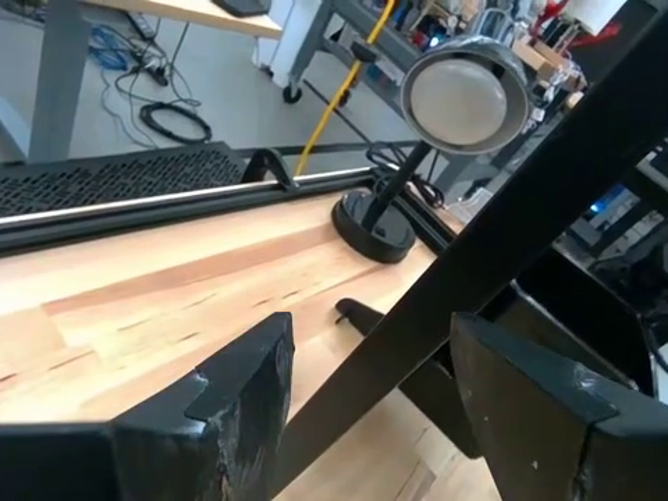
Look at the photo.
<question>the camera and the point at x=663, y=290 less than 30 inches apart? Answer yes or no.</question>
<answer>Yes.</answer>
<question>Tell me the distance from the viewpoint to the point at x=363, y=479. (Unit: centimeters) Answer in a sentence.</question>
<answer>The point at x=363, y=479 is at a depth of 38.5 centimeters.</answer>
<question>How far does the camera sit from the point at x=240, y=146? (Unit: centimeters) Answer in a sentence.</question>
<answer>The range from the camera to the point at x=240, y=146 is 227.9 centimeters.</answer>
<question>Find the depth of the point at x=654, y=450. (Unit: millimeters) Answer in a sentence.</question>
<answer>Seen from the camera, the point at x=654, y=450 lies at a depth of 48 millimeters.</answer>
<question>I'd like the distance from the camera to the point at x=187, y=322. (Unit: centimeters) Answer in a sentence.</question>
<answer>The camera is separated from the point at x=187, y=322 by 41.5 centimeters.</answer>
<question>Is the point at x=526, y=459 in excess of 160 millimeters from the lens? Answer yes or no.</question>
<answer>No.</answer>
